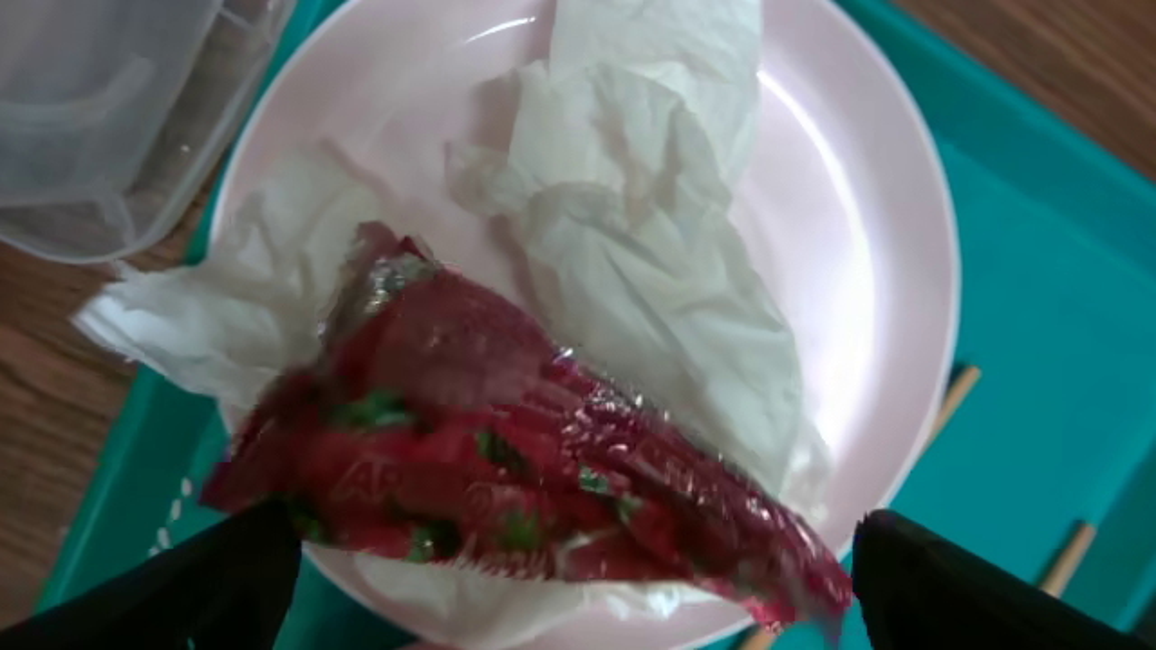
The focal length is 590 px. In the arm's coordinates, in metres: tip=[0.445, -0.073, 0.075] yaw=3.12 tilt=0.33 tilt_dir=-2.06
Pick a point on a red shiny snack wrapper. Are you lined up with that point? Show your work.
Red shiny snack wrapper: at (452, 448)
Spot straight below the gripper: (560, 488)
Error right in the picture ≈ -0.020 m
Error up in the picture ≈ 0.011 m
Picture right, in the arm's axes = (cos(yaw), sin(yaw)) = (cos(3.12), sin(3.12)) = (-1.000, 0.022)
Picture up, in the arm's axes = (-sin(yaw), cos(yaw)) = (-0.022, -1.000)
Move = error right × picture right + error up × picture up = -0.020 × (-1.000, 0.022) + 0.011 × (-0.022, -1.000) = (0.020, -0.011) m
Target = tip + move = (0.445, -0.073) + (0.020, -0.011) = (0.465, -0.084) m
Distance to move = √(0.020² + (-0.011)²) = 0.023 m
Lined up (within 0.02 m)? 0.023 ≥ 0.02, so no
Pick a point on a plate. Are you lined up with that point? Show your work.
Plate: at (387, 91)
Spot straight below the gripper: (560, 488)
Error right in the picture ≈ -0.037 m
Error up in the picture ≈ 0.082 m
Picture right, in the arm's axes = (cos(yaw), sin(yaw)) = (cos(3.12), sin(3.12)) = (-1.000, 0.022)
Picture up, in the arm's axes = (-sin(yaw), cos(yaw)) = (-0.022, -1.000)
Move = error right × picture right + error up × picture up = -0.037 × (-1.000, 0.022) + 0.082 × (-0.022, -1.000) = (0.035, -0.083) m
Target = tip + move = (0.445, -0.073) + (0.035, -0.083) = (0.480, -0.156) m
Distance to move = √(0.035² + (-0.083)²) = 0.090 m
Lined up (within 0.02 m)? 0.090 ≥ 0.02, so no
